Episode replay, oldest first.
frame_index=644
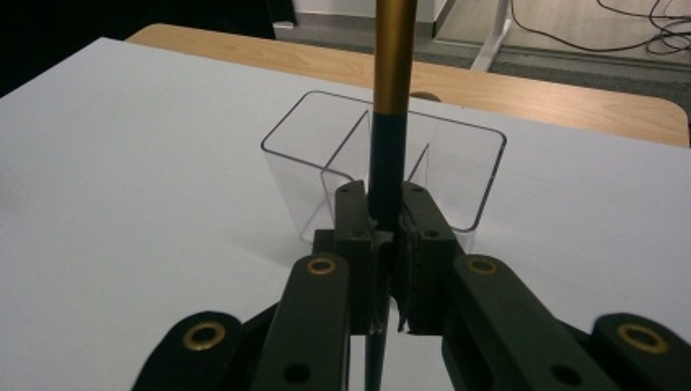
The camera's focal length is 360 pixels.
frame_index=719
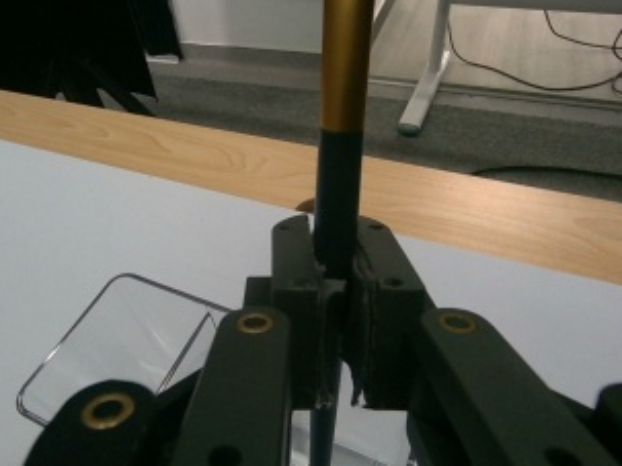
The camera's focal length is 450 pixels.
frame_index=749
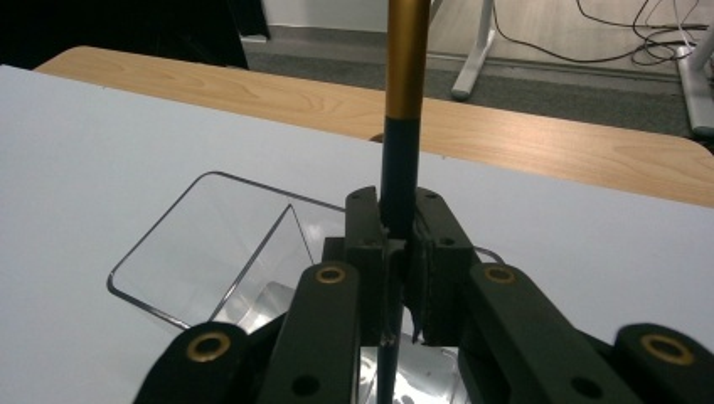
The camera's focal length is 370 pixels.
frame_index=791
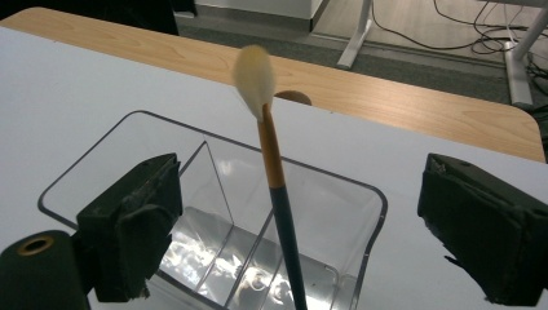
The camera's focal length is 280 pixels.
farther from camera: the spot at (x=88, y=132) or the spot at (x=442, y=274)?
the spot at (x=88, y=132)
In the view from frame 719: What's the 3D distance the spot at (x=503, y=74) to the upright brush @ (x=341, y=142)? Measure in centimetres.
roughly 183.2 centimetres
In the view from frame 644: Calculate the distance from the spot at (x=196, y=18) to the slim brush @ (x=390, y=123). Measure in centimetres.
roughly 156.8 centimetres
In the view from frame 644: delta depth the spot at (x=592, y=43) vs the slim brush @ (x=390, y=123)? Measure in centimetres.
roughly 146.5 centimetres
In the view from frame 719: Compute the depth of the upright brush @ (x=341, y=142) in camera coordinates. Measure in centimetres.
roughly 8.1 centimetres
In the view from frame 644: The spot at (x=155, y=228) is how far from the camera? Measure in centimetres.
roughly 31.2 centimetres
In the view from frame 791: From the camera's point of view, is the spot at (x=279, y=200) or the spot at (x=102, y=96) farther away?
the spot at (x=102, y=96)
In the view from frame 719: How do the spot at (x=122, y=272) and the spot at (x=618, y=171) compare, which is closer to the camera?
the spot at (x=122, y=272)
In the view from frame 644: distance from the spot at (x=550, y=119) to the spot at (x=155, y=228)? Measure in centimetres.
roughly 40.0 centimetres
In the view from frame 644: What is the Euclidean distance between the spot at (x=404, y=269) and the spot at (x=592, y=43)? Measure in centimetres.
roughly 194.2 centimetres
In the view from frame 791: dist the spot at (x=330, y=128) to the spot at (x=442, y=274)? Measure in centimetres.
roughly 14.6 centimetres
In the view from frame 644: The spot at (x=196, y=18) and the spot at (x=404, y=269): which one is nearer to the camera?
the spot at (x=404, y=269)
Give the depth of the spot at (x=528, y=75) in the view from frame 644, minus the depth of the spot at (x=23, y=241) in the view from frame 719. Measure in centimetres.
112.4 centimetres
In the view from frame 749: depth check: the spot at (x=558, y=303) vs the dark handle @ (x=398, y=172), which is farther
the spot at (x=558, y=303)
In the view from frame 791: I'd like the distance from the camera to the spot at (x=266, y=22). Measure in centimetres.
roughly 172.5 centimetres
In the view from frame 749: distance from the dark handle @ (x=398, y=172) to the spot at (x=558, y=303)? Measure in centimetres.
roughly 17.6 centimetres
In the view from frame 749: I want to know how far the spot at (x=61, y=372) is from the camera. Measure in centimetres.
roughly 21.3 centimetres
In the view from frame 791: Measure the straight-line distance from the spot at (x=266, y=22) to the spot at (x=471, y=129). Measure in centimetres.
roughly 165.7 centimetres
